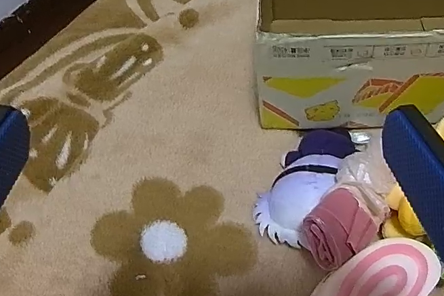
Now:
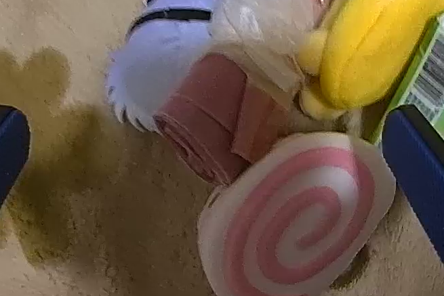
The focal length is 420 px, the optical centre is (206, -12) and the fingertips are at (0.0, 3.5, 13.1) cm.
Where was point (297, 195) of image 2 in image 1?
[381, 269]
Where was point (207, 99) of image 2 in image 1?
[337, 211]
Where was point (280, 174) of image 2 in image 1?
[373, 257]
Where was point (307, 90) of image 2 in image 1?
[389, 221]
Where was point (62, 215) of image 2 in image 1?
[211, 291]
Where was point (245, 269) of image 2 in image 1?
out of view
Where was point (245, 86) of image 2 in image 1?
[357, 208]
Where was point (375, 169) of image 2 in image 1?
[429, 259]
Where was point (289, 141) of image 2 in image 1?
[379, 241]
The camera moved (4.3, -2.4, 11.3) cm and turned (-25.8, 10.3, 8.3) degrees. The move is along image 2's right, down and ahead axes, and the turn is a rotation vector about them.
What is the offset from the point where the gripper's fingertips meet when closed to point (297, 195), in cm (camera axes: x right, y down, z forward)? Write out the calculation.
In image 1: (381, 269)
Lens distortion: too large to triangulate
Depth by eye ≈ 12.6 cm
Right of the camera ≈ 3.0 cm
Down from the camera ≈ 7.0 cm
Offset = (right, down, depth) − fingertips = (3.0, 7.0, 12.6) − (0.0, 3.5, 13.1) = (3.0, 3.5, -0.5) cm
If I closed now, would that point be between the fingertips? no
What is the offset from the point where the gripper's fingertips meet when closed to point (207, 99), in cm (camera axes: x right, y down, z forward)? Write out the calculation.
In image 1: (337, 211)
Lens distortion: too large to triangulate
Depth by eye ≈ 13.8 cm
Right of the camera = (x − centre x) × depth / focal length = (207 − 206) × 13.8 / 420 = 0.0 cm
Down from the camera = (y − centre y) × depth / focal length = (99 − (-12)) × 13.8 / 420 = 3.6 cm
Offset = (right, down, depth) − fingertips = (0.0, 3.6, 13.8) − (0.0, 3.5, 13.1) = (0.0, 0.1, 0.7) cm
If I closed now, would that point be between the fingertips? maybe
